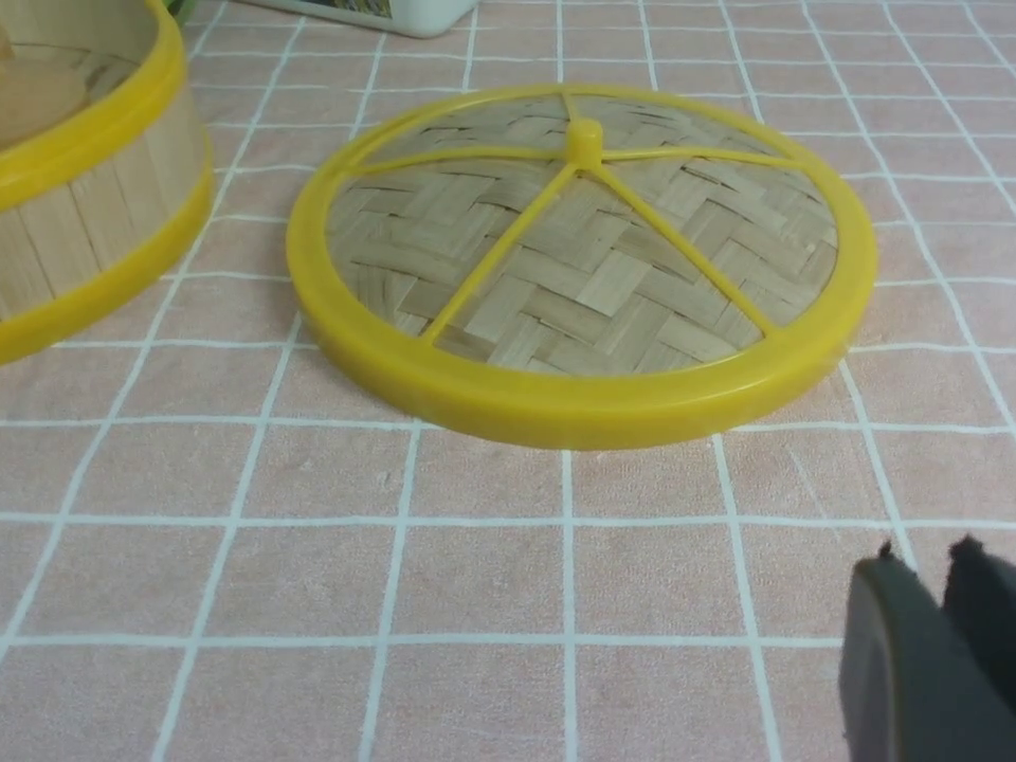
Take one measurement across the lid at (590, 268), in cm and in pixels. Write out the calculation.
True size ≈ 21.3 cm
Endpoints: (286, 253), (873, 282)
Size in pixels = √((873 - 286)² + (282 - 253)²) = 588 px
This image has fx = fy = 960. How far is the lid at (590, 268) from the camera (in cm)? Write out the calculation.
Distance from the camera = focal length × true size / size in pixels = 960 × 21.3 / 588 = 34.8 cm
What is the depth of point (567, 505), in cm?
28.8
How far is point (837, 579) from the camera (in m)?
0.27
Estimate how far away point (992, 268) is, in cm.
37.9
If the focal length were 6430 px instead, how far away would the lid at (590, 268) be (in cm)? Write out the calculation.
Distance from the camera = focal length × true size / size in pixels = 6430 × 21.3 / 588 = 232.9 cm
